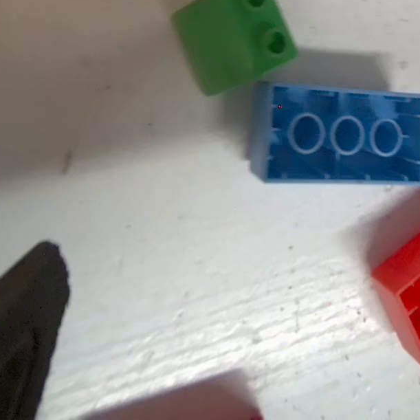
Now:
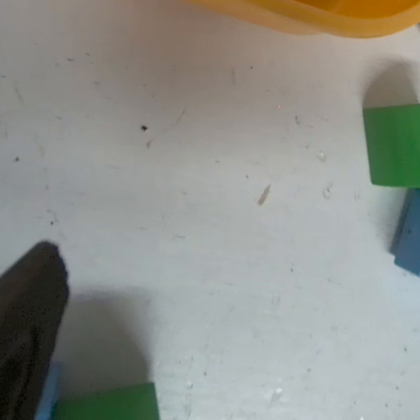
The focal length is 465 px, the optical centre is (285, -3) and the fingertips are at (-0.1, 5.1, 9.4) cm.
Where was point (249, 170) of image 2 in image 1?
[37, 142]
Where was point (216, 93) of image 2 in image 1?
out of view
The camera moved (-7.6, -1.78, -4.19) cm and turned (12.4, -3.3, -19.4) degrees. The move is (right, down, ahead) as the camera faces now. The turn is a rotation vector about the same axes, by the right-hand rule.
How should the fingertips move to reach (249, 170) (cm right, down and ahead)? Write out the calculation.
Same point in image 1: (37, 142)
Lens distortion: small
With the camera's turn undone = (37, 142) rotated by (-12.4, 3.3, 19.4) degrees = (1, 159)
Disparity in x = 1 - 249 = -248 px
Pixels from centre = 1 - 285 = -284 px
Depth = (focal length * move right - pixels from centre * move ahead) / disparity = (465 * (-7.6) - (-284) * (-4.19)) / (-248) = (-3534 - 1189.96) / (-248) = -4723.96 / (-248) = 19.0 cm
Right of the camera ~ -1.4 cm
Down from the camera ~ 6.6 cm
From the fingertips = (right, down, depth) - fingertips = (-1.4, 6.6, 19.0) - (-0.1, 5.1, 9.4) = (-1.3, 1.5, 9.6) cm
Between the fingers? no
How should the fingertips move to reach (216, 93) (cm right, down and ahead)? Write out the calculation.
Same point in image 1: out of view, so can't triangulate
Depth ~ 19.6 cm
Right of the camera ~ -2.9 cm
Down from the camera ~ 3.8 cm
From the fingertips = (right, down, depth) - fingertips = (-2.9, 3.8, 19.6) - (-0.1, 5.1, 9.4) = (-2.8, -1.3, 10.2) cm
Between the fingers? no
